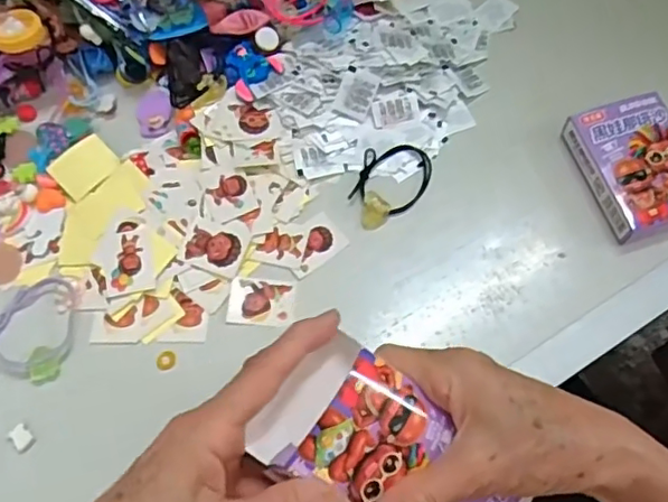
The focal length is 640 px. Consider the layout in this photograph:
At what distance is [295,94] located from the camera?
443 mm

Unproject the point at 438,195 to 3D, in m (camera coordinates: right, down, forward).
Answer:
(0.070, -0.037, 0.421)

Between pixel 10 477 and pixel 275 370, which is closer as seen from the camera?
pixel 275 370

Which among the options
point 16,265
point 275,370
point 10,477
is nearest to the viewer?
point 275,370

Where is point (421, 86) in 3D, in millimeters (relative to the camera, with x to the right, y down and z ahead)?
(61, -115, 442)

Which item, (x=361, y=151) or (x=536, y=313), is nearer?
(x=536, y=313)

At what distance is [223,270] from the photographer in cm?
40.5

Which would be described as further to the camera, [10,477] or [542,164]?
[542,164]

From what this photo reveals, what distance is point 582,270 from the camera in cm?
39.8

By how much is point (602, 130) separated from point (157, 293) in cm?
30.4

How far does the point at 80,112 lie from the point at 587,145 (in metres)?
0.351

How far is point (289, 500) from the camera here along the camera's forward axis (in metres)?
0.271

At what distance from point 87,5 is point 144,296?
20.2 cm

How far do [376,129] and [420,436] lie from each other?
0.722ft

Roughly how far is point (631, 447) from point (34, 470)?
316 mm

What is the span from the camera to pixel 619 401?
3.245 feet

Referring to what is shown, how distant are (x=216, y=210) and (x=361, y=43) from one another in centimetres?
15.7

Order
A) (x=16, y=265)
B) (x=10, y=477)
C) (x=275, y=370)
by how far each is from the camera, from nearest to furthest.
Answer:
(x=275, y=370)
(x=10, y=477)
(x=16, y=265)

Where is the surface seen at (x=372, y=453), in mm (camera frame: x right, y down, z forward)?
(17, 92, 290)

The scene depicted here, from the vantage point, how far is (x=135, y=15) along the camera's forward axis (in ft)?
1.478

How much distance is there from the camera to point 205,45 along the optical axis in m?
0.458

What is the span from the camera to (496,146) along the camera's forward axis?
438 mm

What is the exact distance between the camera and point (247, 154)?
43.2cm
